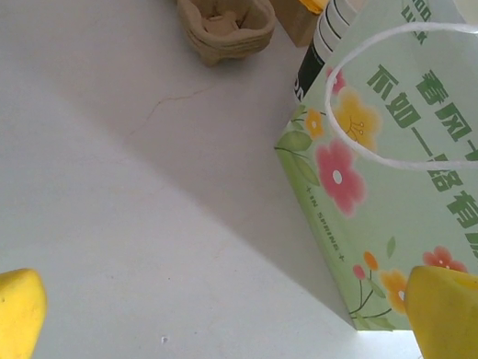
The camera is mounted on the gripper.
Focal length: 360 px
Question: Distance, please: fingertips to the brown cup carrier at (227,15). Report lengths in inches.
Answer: The fingertips are 16.5 in from the brown cup carrier at (227,15).

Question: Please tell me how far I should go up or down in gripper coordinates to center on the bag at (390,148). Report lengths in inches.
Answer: The TCP, moving up or down in the gripper's own frame to center on the bag at (390,148), needs to go 1.3 in down.

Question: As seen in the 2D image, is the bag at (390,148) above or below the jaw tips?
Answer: The bag at (390,148) appears above the jaw tips in the 2D image.

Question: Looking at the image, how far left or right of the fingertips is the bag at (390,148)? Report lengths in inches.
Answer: Just about 4.5 in right.

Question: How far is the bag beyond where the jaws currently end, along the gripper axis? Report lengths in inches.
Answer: It's 6.1 in.

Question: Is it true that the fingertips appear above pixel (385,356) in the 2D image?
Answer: Yes.

